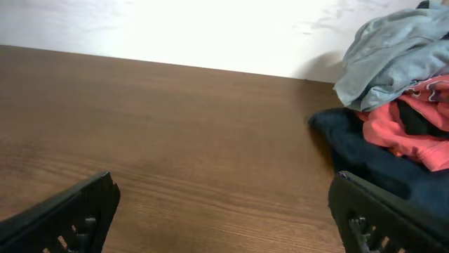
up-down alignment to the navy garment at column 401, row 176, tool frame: Down: 0.086 m.
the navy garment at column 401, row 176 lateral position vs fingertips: Right: 0.201 m.
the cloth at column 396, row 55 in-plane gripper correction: Right: 0.228 m / up: 0.032 m.
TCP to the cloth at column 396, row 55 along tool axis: 0.238 m.
